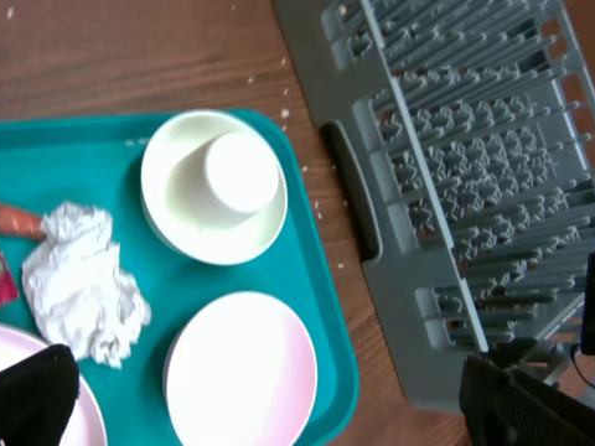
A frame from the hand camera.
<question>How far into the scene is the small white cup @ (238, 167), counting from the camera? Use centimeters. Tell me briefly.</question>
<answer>27.1 cm, roughly.</answer>
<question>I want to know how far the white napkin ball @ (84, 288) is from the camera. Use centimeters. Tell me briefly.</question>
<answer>25.0 cm from the camera.</answer>
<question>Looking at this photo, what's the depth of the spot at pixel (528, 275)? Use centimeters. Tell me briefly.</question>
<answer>About 52.3 cm.</answer>
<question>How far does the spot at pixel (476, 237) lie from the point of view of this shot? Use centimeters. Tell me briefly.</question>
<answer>53.9 cm or so.</answer>
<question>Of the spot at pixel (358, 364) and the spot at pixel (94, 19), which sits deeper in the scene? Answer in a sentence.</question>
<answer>The spot at pixel (358, 364) sits farther back.</answer>
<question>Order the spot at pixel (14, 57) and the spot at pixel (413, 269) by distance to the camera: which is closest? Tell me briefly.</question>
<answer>The spot at pixel (14, 57).</answer>
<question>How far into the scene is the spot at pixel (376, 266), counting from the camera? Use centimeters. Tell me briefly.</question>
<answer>Somewhere near 42.6 cm.</answer>
